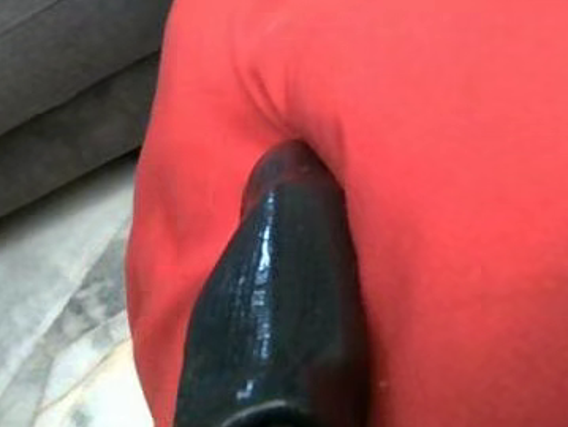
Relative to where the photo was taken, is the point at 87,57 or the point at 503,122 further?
the point at 87,57

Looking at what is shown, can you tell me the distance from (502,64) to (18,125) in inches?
31.62

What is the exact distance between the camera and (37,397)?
786mm

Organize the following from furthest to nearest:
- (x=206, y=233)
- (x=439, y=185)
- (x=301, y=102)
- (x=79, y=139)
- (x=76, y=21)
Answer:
(x=79, y=139) > (x=76, y=21) > (x=206, y=233) > (x=301, y=102) > (x=439, y=185)

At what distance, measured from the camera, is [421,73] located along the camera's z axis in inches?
2.46

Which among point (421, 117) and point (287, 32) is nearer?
point (421, 117)

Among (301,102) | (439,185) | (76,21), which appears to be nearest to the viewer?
(439,185)

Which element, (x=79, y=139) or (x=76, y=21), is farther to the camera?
(x=79, y=139)

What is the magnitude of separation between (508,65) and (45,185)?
87.6cm

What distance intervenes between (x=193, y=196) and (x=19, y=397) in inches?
30.72

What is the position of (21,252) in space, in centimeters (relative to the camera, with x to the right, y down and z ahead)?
(-39.0, 5.6, 94.0)

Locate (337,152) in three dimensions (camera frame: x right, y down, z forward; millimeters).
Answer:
(6, -7, 68)

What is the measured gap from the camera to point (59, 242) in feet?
3.03

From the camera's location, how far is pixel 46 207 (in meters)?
0.97

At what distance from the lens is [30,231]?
3.141 feet

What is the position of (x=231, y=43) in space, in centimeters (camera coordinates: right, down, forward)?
(-0.9, -3.0, 10.8)

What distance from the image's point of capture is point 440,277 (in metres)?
0.06

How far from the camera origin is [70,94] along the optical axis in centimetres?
75.7

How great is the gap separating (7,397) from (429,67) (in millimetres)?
857

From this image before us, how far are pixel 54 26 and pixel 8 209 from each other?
31.0 cm

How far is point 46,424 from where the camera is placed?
29.92 inches

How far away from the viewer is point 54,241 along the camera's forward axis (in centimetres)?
92.7
